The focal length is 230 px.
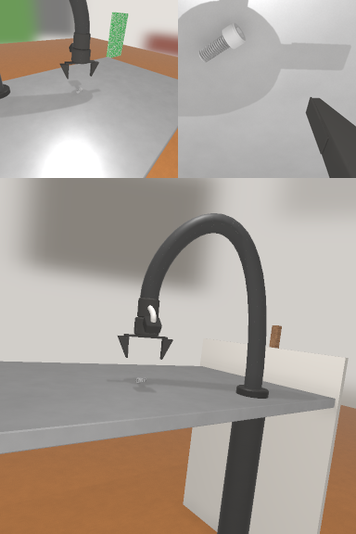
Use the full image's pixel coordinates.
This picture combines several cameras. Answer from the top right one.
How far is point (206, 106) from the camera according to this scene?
7.92 inches

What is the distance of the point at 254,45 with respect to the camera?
16.8 centimetres

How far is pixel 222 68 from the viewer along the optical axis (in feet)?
0.58

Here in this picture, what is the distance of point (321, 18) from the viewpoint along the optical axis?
0.528ft

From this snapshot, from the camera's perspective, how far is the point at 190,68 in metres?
0.17

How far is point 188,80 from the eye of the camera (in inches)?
7.16

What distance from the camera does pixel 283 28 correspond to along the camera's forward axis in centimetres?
16.3

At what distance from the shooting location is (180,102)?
0.641 feet

